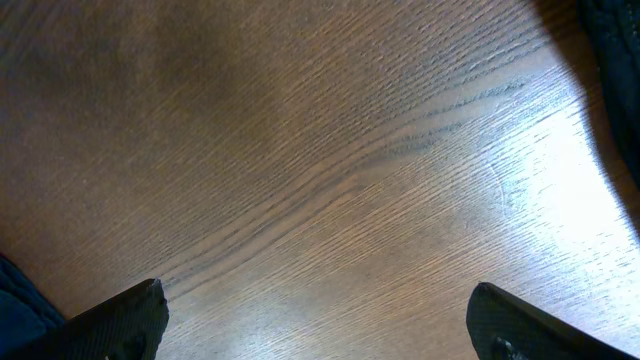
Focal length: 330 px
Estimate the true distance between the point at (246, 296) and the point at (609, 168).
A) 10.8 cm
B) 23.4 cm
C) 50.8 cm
B
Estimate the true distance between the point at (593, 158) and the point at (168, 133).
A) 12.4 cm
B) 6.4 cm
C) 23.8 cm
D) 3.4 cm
C
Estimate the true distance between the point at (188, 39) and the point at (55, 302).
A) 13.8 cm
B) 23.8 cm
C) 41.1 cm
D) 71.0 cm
B
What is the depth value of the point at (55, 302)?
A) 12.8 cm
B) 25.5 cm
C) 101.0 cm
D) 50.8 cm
B
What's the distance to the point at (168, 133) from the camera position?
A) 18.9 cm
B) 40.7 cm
A
